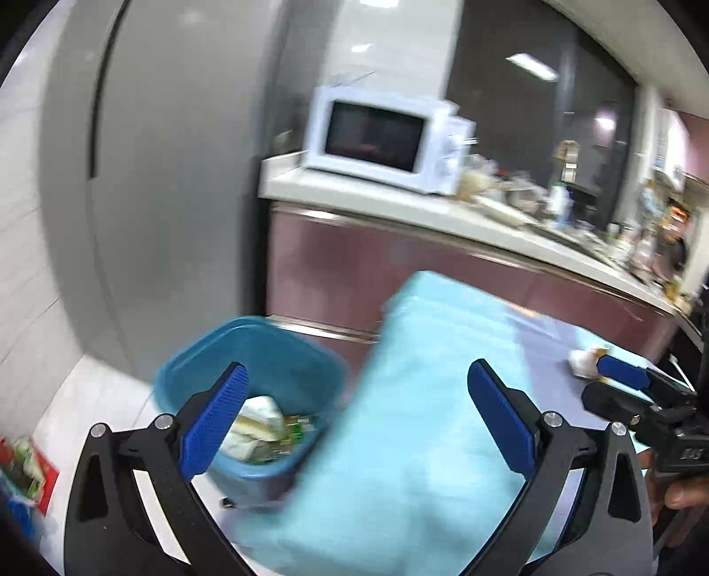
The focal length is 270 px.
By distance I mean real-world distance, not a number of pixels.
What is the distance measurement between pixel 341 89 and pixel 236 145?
0.347 meters

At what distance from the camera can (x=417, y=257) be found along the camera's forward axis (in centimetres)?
60.8

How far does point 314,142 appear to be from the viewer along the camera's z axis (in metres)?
0.660

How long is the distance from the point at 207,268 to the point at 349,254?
33.0 cm

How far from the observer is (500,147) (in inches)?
41.03

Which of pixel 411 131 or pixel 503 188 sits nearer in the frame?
pixel 411 131

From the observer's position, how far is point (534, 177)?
1105 mm

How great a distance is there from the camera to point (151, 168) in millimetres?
423

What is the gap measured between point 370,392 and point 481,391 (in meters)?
0.154

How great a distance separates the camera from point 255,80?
37.1 centimetres

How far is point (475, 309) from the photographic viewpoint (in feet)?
1.296

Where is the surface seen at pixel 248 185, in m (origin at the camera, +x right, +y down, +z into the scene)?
(-0.223, -0.210, 0.506)

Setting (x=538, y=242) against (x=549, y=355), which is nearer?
(x=549, y=355)

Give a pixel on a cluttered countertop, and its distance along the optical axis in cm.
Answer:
(443,213), 56.9 cm

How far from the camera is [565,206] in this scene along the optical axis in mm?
992

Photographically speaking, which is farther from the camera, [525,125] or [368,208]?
[525,125]

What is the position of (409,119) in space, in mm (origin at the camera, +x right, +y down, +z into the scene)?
(135, -431, 597)

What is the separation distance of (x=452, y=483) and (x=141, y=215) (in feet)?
2.402
